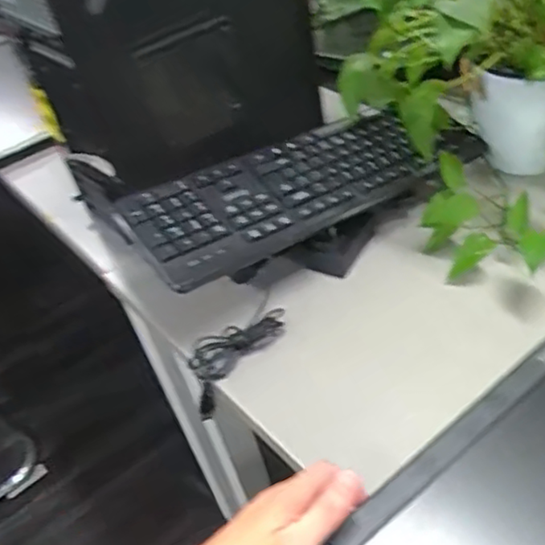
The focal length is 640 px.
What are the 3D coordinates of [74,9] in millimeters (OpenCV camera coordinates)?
(-173, -234, 610)

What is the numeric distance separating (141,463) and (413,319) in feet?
3.107

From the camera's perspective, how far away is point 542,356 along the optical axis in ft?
1.700

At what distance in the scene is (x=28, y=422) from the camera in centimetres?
152.4

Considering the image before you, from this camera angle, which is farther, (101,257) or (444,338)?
(101,257)

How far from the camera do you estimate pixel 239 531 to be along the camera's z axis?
42.1cm

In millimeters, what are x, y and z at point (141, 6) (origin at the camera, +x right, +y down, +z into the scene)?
(-121, -252, 641)

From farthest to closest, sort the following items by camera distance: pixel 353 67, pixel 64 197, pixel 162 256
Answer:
1. pixel 64 197
2. pixel 353 67
3. pixel 162 256

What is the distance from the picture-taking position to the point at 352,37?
1.124 m

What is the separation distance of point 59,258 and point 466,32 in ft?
4.563

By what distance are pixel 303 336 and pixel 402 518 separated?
0.253 metres

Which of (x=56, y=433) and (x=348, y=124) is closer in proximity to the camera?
(x=348, y=124)

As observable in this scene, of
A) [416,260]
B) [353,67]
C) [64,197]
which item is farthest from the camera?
[64,197]

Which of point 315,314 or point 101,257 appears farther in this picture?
point 101,257

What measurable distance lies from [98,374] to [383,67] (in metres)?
1.177

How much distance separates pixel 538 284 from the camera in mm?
641

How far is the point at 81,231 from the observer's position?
2.878 feet

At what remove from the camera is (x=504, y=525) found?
458 millimetres

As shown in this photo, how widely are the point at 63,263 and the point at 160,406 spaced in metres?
0.478

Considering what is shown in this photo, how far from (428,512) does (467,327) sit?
0.245m

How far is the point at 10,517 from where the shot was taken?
1.409m

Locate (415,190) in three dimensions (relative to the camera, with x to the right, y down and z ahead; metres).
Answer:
(0.172, -0.098, 0.747)

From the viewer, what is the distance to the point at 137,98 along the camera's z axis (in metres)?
0.692
